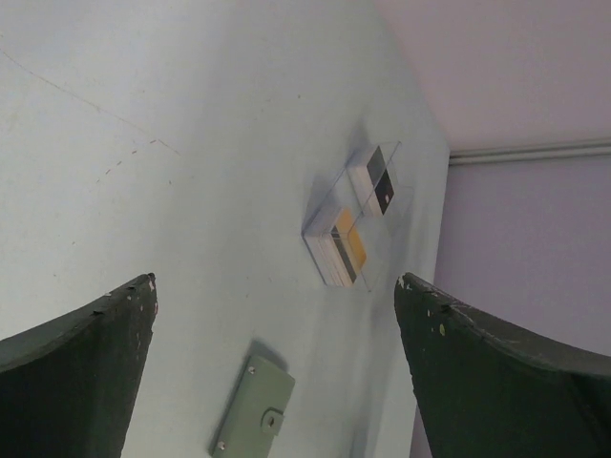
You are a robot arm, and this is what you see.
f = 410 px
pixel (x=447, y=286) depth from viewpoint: 942 mm
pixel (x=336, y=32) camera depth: 542 mm
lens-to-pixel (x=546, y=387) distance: 67 mm
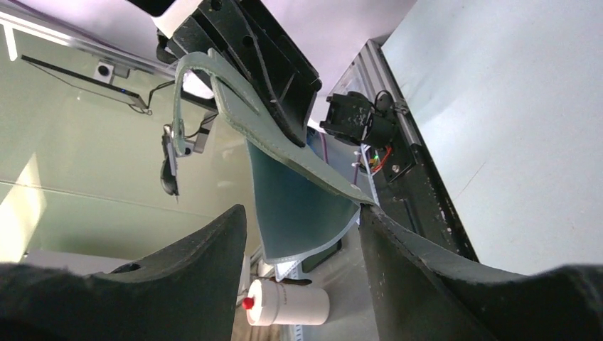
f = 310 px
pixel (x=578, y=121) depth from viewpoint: 340 mm
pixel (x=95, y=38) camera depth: 734 mm
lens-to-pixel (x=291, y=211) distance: 164 mm
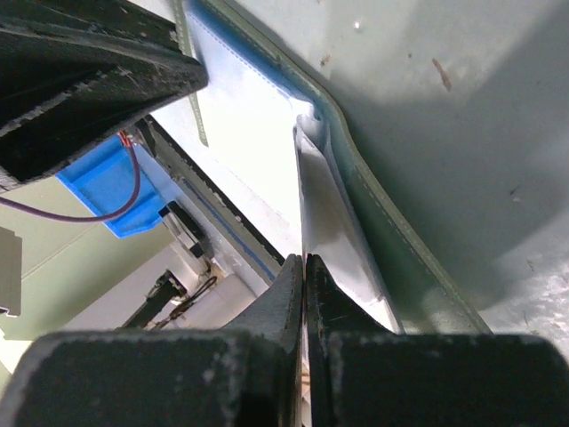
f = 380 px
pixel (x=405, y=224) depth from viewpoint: 124 mm
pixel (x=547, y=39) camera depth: 58 mm
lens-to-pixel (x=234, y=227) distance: 374 mm
